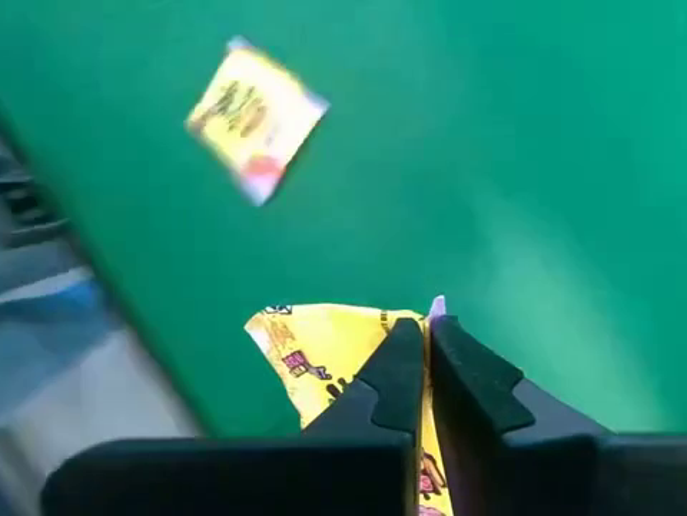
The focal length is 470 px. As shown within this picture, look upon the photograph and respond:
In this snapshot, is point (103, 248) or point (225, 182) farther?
point (103, 248)

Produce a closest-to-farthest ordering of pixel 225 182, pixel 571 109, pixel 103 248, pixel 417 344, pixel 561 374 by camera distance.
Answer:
pixel 417 344, pixel 571 109, pixel 561 374, pixel 225 182, pixel 103 248

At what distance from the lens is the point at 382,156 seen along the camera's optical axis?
31.1 cm

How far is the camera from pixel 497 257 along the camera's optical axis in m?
0.302

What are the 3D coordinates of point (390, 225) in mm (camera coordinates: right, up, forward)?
(33, 22, 319)

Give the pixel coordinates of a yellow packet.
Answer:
(328, 360)

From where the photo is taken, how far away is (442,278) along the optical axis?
12.42 inches

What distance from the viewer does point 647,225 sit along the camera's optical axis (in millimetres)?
272

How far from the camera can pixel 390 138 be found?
30.8 centimetres

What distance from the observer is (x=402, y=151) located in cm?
30.7

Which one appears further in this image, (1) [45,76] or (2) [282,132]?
(1) [45,76]

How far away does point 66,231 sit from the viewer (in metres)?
0.392

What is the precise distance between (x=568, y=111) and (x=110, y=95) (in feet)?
1.067

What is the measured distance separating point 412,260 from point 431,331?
0.229 meters

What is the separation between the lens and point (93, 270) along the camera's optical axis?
1.297 feet

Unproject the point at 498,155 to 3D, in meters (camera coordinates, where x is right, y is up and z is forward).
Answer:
(0.100, 0.066, 0.290)

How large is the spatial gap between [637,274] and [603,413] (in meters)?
0.099

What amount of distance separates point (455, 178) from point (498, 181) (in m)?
0.028
